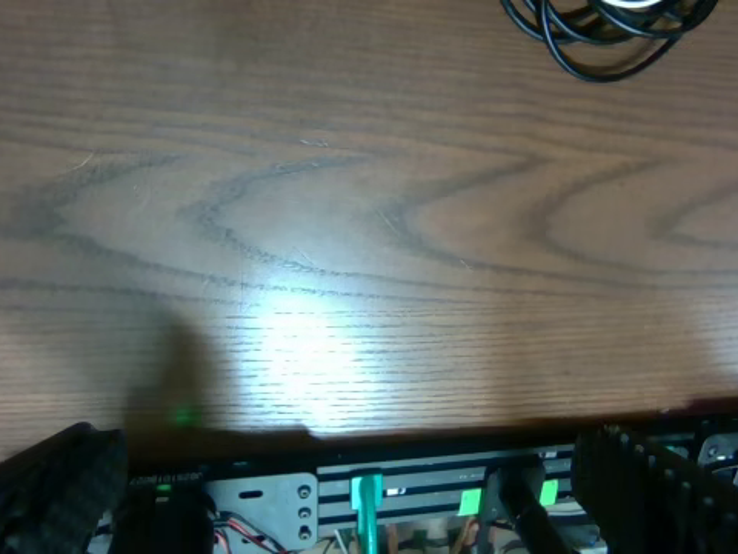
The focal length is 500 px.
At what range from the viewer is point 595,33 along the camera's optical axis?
0.949ft

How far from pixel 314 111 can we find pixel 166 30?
0.08m

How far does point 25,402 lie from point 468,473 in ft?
1.00

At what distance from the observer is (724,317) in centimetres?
38.7

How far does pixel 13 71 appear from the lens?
0.24 meters

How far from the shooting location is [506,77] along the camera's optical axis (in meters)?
0.29

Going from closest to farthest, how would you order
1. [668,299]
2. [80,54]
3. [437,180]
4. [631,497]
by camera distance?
[631,497]
[80,54]
[437,180]
[668,299]

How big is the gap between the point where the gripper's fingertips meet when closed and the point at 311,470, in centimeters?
26.3

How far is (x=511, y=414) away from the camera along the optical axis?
38.2cm

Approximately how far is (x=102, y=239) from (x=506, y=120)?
24.6 cm

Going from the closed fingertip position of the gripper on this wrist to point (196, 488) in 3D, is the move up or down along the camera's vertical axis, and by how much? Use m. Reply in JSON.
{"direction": "down", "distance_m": 0.103}

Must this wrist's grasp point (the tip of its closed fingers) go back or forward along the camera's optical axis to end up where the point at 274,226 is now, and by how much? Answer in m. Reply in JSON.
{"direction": "forward", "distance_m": 0.201}

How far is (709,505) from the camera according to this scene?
6.8 cm

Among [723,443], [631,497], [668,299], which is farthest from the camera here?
[723,443]

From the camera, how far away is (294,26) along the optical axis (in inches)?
10.22

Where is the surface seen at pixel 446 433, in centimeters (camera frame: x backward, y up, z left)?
(-37.7, -11.7, -5.8)

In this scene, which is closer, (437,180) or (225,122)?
(225,122)

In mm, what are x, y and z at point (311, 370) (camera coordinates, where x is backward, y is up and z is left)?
(-336, -63, 39)

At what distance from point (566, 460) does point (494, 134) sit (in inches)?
9.98

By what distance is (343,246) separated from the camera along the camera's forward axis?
0.31 meters

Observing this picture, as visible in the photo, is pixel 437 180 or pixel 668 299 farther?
pixel 668 299

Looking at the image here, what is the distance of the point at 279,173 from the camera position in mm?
285

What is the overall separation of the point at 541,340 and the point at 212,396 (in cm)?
23.3

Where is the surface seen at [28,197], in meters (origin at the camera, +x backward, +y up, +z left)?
(-0.264, 0.043, 0.186)

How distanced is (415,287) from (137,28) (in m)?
0.21

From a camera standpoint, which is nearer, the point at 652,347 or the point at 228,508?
the point at 228,508

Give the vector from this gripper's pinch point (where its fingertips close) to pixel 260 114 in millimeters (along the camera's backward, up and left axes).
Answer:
(-177, 123, 56)
